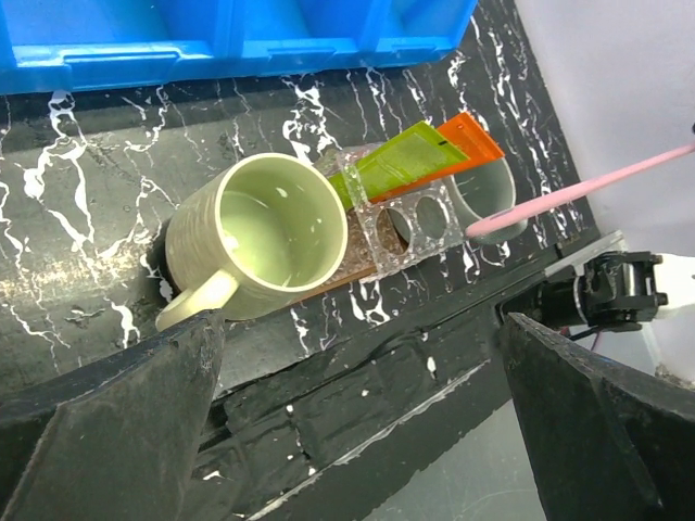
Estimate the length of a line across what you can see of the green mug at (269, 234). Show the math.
Actual size: about 12.3 cm
Edge pixels: (165, 248), (347, 224)
Size in the image = sqrt((347 - 165)^2 + (248 - 224)^2) = 184 px
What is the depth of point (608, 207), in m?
0.818
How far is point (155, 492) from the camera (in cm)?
10.2
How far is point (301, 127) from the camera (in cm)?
45.9
